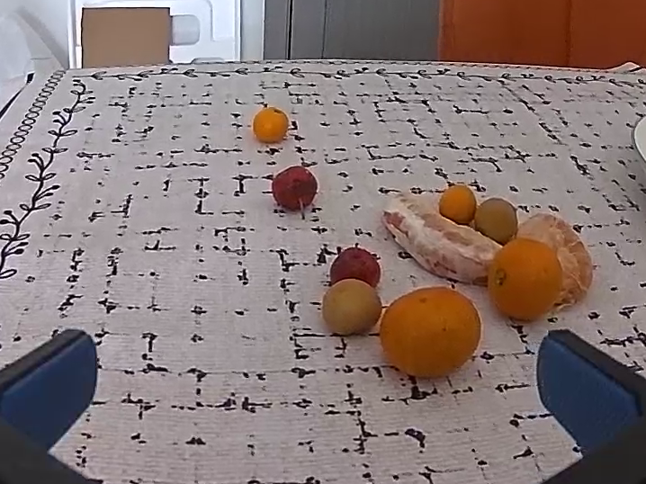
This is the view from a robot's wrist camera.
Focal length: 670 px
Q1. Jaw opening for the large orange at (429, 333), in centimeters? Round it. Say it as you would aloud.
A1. Four centimetres

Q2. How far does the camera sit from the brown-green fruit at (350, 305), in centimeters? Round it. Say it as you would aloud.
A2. Thirty centimetres

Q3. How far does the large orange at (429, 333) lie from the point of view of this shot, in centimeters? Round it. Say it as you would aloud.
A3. Twenty-seven centimetres

